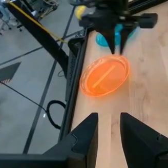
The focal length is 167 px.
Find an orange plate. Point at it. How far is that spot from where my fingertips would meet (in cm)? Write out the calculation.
Where the fingertips would meet: at (111, 121), depth: about 11.0 cm
Orange plate: at (105, 76), depth: about 50.0 cm
Ahead = object depth - fingertip depth = 50.0 - 11.0 = 39.0 cm
Right of the fingertips: about 1.7 cm
Down from the fingertips: about -6.9 cm
Total distance = sqrt(ahead^2 + right^2 + down^2) = sqrt(39.0^2 + 1.7^2 + (-6.9)^2) = 39.6 cm
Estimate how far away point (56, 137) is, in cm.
167.0
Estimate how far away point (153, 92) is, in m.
0.392
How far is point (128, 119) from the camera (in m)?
0.096
